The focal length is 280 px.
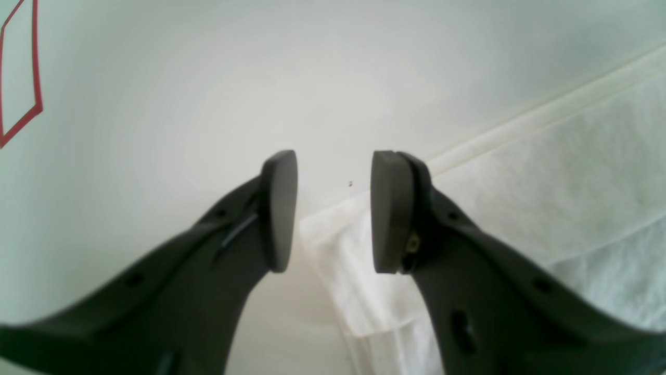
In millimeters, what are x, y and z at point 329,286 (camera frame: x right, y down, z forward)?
(-5, 58, 170)

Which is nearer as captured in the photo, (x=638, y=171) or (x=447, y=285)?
(x=447, y=285)

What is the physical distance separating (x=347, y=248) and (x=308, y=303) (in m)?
0.044

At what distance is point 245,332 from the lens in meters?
0.186

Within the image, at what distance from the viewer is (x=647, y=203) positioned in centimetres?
12.4

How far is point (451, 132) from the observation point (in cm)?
14.7

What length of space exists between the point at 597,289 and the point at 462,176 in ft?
0.262

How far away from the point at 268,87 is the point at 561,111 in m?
0.162

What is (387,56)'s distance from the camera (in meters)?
0.157

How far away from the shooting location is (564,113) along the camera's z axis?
13.2cm

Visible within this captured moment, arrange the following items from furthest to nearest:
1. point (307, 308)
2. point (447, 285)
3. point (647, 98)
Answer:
point (307, 308)
point (647, 98)
point (447, 285)

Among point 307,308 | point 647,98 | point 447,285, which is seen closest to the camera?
point 447,285

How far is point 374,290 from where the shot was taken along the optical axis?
163mm

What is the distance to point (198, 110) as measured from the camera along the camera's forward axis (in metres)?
0.199

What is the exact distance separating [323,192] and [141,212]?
5.80 inches

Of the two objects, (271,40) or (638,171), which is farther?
(271,40)

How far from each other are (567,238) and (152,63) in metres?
0.288

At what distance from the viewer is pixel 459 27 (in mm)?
145

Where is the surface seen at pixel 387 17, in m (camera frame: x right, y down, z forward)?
(0.027, -0.097, 0.157)

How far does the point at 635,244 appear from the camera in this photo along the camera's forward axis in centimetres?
12.5

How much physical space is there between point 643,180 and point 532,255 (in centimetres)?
5.7

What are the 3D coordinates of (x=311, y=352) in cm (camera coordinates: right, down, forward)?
(-1.7, 10.0, 17.5)

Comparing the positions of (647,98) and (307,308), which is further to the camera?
(307,308)
